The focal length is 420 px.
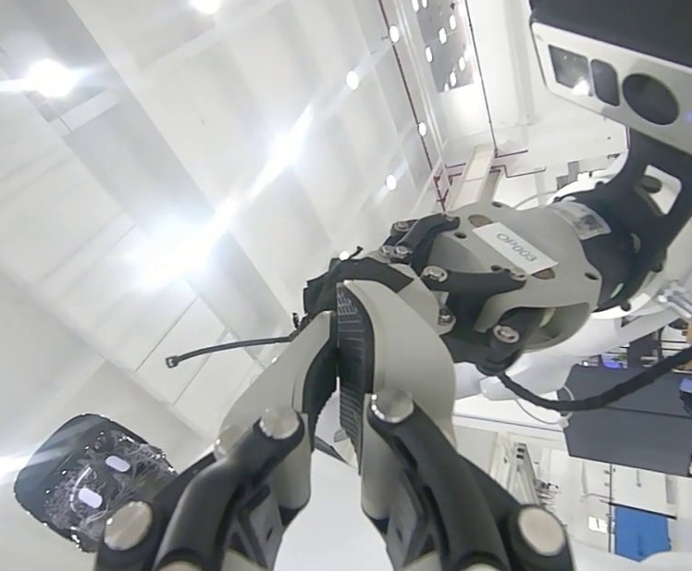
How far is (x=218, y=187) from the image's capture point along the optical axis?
5463 millimetres

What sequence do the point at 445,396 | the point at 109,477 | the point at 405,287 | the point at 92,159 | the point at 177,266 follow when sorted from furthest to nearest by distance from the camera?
1. the point at 177,266
2. the point at 92,159
3. the point at 109,477
4. the point at 405,287
5. the point at 445,396

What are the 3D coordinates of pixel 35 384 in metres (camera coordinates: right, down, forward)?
(-3.372, 1.087, 4.333)

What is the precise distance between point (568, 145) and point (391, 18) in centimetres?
360.6

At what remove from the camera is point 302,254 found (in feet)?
21.181

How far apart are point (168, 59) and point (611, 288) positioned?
5836 millimetres

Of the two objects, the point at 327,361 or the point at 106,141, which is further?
the point at 106,141

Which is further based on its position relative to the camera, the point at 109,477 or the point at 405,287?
the point at 109,477

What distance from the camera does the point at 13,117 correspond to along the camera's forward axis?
13.243ft

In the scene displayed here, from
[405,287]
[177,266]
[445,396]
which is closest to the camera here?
[445,396]

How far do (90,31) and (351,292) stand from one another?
18.518ft

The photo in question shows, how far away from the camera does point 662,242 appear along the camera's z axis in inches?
7.60

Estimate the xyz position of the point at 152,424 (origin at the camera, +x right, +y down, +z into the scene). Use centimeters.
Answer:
(-264.3, 190.4, 543.4)

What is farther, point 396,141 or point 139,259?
point 396,141

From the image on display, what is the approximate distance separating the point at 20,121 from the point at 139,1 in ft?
6.162

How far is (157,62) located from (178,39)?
408 mm

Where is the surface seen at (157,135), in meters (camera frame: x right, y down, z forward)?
(-2.264, -1.776, 4.966)

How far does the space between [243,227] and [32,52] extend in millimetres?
2791

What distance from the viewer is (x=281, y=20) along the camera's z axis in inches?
232.32

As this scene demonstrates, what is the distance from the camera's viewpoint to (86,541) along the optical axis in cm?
53.3

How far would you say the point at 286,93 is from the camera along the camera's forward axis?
19.767ft

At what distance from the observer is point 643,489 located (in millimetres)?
6140

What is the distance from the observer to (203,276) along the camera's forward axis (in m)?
5.562
